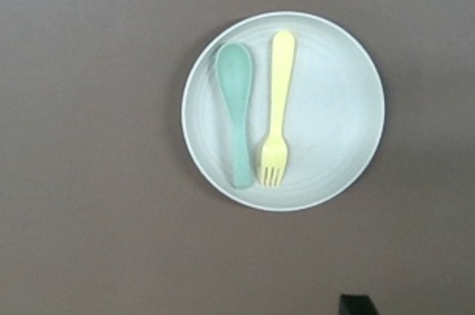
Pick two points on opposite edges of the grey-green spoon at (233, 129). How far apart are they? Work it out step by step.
Actual span ≈ 14.5 cm
Opposite edges: (233, 44), (233, 186)
Apparent span = 186 - 44 = 142 px
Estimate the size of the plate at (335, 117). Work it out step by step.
Actual span ≈ 20.1 cm
Opposite edges: (182, 111), (383, 111)
Apparent span = 383 - 182 = 201 px
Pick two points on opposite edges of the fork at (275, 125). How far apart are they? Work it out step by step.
Actual span ≈ 15.7 cm
Opposite edges: (271, 186), (282, 32)
Apparent span = √((282 - 271)² + (186 - 32)²) = 154 px
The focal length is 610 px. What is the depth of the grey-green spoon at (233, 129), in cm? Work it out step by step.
Depth = focal length × actual span / apparent span = 610 × 14.5 / 142 = 62.3 cm
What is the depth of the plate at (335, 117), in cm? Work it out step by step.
Depth = focal length × actual span / apparent span = 610 × 20.1 / 201 = 61.0 cm
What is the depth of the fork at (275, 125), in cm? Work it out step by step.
Depth = focal length × actual span / apparent span = 610 × 15.7 / 154 = 62.2 cm
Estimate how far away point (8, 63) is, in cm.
61.0
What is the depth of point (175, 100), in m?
0.617
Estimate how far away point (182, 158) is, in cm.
62.5
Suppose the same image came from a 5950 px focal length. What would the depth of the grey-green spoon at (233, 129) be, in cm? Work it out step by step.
Depth = focal length × actual span / apparent span = 5950 × 14.5 / 142 = 607.6 cm
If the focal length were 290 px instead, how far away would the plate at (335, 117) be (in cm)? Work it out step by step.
Depth = focal length × actual span / apparent span = 290 × 20.1 / 201 = 29.0 cm
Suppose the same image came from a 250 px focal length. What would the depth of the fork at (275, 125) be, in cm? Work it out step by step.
Depth = focal length × actual span / apparent span = 250 × 15.7 / 154 = 25.5 cm
